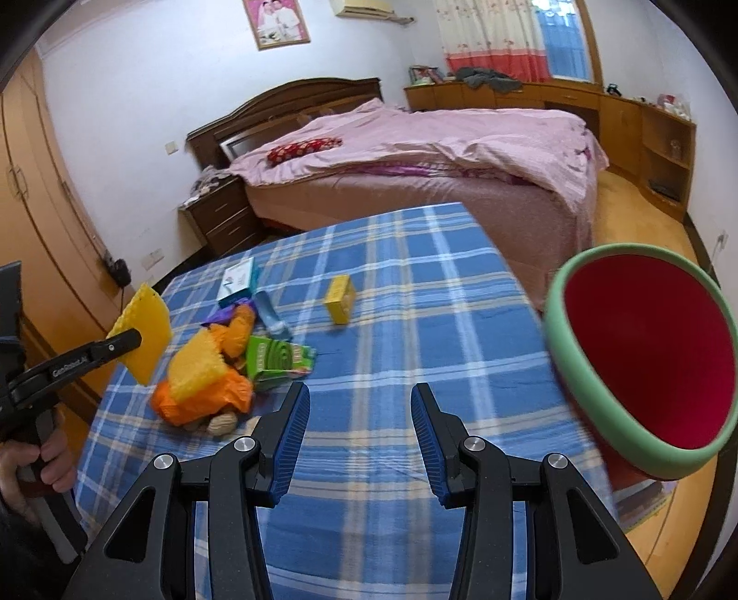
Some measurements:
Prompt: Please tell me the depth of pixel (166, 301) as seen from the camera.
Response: 0.429 meters

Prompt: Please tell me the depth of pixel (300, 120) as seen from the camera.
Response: 1.959 meters

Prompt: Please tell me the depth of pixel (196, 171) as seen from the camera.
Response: 1.643 meters

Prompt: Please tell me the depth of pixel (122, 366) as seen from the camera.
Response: 0.324 meters

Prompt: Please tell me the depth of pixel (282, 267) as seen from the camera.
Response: 0.382 meters

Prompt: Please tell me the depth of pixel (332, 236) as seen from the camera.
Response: 0.410 meters

